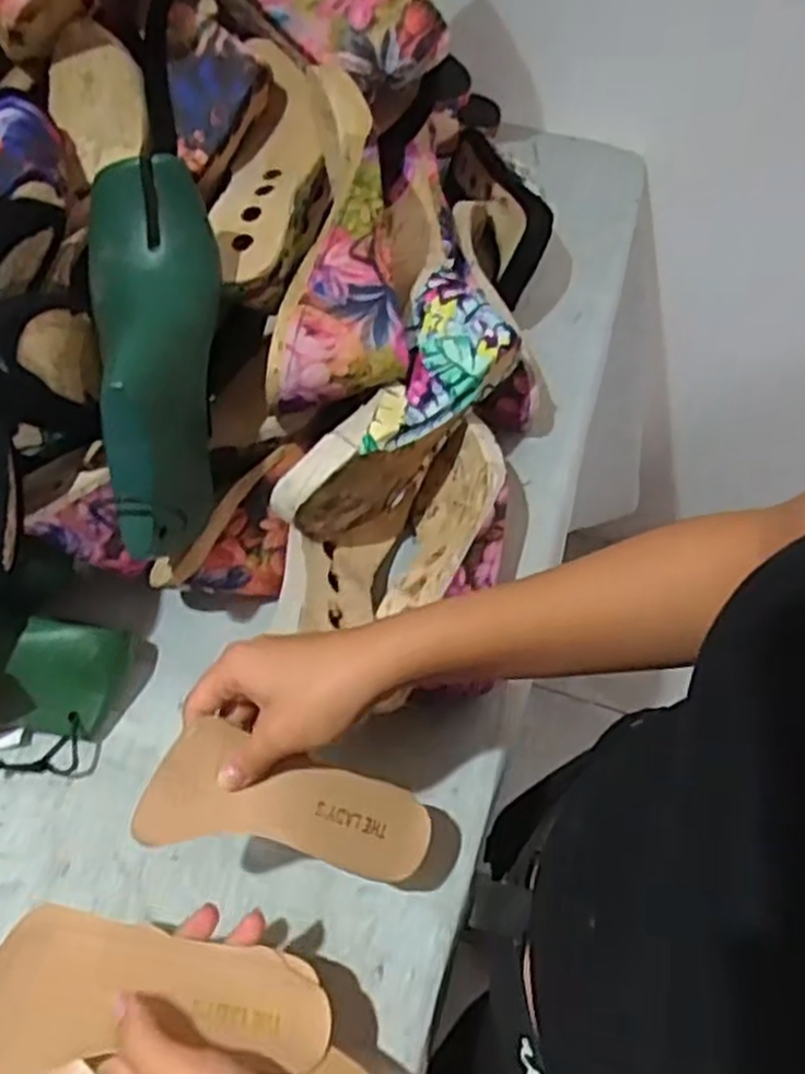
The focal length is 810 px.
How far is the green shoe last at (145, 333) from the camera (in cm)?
48.2
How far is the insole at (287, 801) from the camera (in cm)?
43.2
